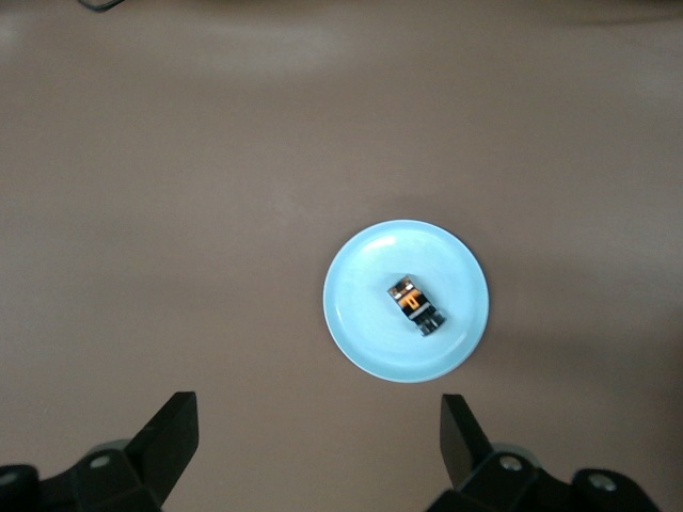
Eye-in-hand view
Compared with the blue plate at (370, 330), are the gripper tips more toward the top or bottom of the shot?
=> bottom
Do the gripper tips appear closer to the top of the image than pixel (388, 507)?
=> yes
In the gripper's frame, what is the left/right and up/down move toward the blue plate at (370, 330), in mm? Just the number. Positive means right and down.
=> (41, 49)
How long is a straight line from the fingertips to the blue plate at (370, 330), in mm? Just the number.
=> 330
